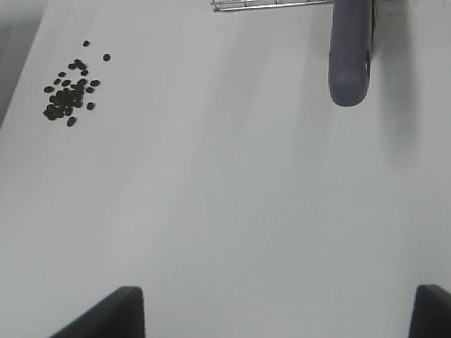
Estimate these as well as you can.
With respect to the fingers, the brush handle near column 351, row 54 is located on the right.
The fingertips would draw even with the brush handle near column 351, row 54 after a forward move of 21.9 cm.
